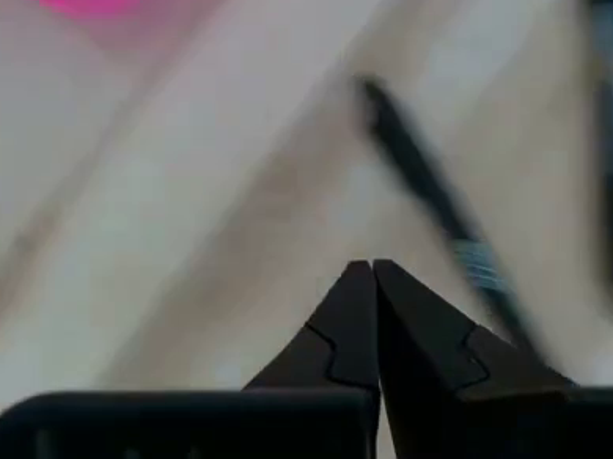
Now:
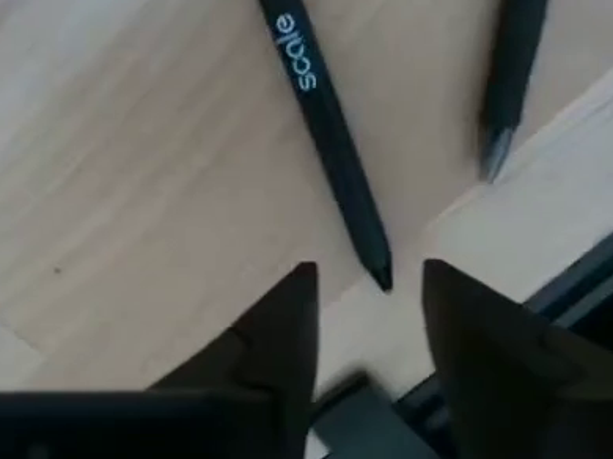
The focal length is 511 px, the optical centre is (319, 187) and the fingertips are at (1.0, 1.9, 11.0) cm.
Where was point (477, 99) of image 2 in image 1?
[605, 266]
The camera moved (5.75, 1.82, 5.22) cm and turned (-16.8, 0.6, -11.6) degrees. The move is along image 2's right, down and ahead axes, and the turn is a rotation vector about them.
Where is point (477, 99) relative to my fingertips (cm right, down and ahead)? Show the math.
Match in image 1: (605, 266)
Lens distortion: small
Without the rotation = (605, 266) rotated by (16.8, -0.6, 11.6) degrees = (587, 170)
Shift in x = 587 - 477 = 110 px
Pixels from centre = 587 - 319 = 268 px
Depth = (focal length * move right - pixels from centre * move ahead) / shift = (511 * 5.75 - 268 * 5.22) / 110 = (2938.25 - 1398.96) / 110 = 1539.29 / 110 = 14.0 cm
Right of the camera = (x - centre x) * depth / focal length = (477 - 319) * 14.0 / 511 = 4.3 cm
Down from the camera = (y - centre y) * depth / focal length = (99 - 187) * 14.0 / 511 = -2.4 cm
Offset = (right, down, depth) - fingertips = (4.3, -2.4, 14.0) - (1.0, 1.9, 11.0) = (3.3, -4.3, 3.0) cm
Between the fingers? no
